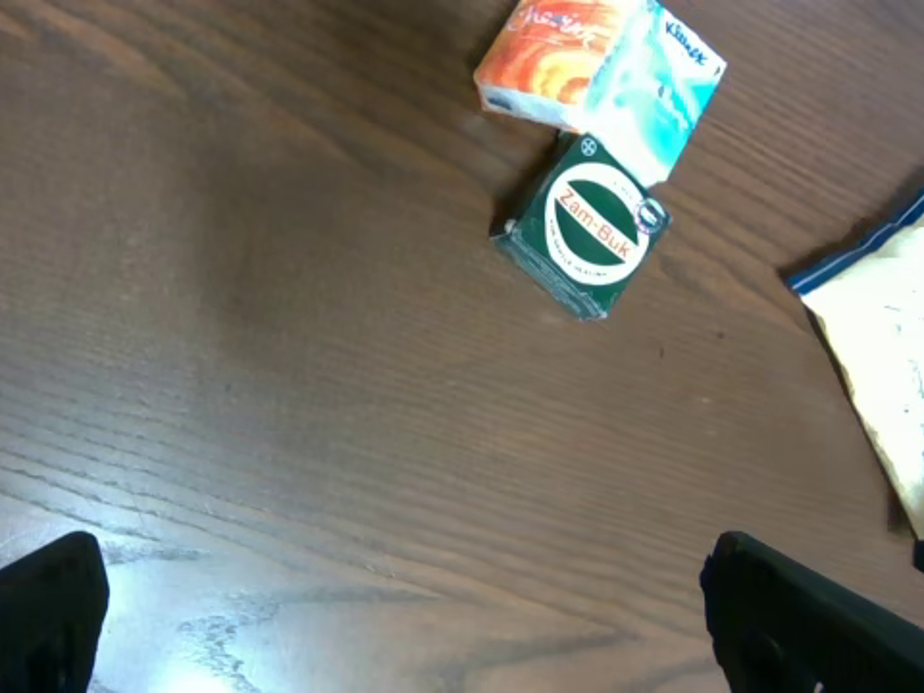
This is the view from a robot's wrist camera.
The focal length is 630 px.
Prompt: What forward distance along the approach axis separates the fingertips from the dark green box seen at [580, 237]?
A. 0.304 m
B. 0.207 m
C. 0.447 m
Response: B

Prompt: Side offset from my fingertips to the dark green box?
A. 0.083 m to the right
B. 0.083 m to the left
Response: A

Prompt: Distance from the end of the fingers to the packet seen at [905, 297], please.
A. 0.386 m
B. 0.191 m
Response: A

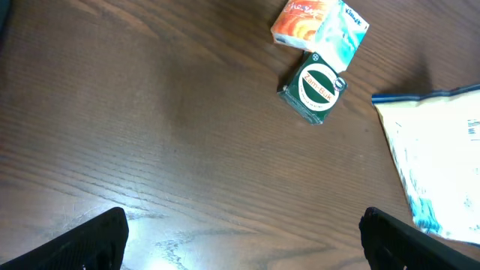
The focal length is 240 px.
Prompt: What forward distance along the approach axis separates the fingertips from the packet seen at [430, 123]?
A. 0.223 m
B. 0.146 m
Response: A

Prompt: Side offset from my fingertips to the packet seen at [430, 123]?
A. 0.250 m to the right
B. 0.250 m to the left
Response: A

